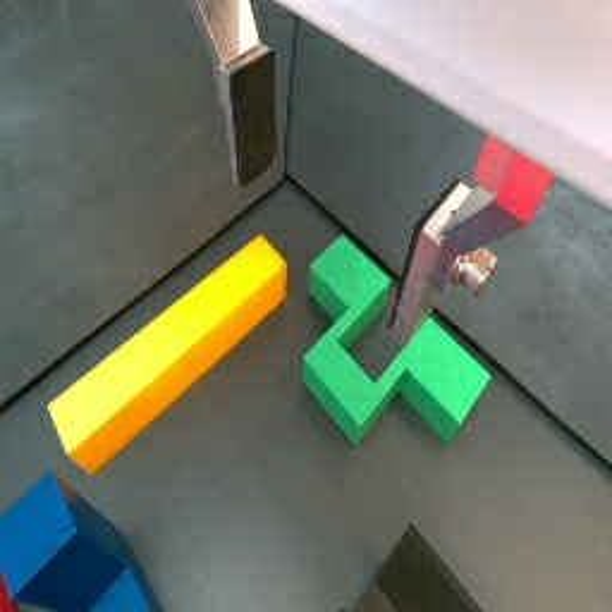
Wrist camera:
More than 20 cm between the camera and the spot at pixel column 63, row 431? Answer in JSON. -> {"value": true}
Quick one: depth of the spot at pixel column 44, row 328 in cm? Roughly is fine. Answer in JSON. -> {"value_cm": 31}
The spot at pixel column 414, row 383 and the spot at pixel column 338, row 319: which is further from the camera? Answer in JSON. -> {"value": "spot at pixel column 338, row 319"}
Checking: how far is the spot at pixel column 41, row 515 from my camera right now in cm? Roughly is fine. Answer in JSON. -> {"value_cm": 18}
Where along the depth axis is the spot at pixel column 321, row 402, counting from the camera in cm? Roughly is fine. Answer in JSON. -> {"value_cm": 31}
